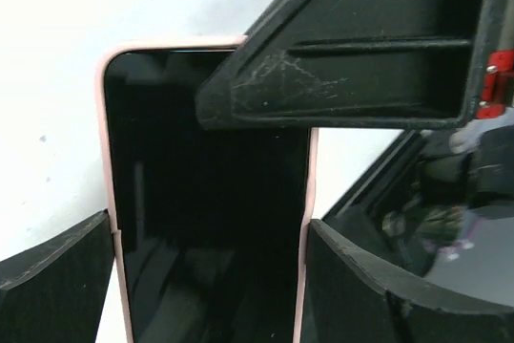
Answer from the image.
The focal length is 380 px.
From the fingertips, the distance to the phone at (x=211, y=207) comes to 1.7 cm.
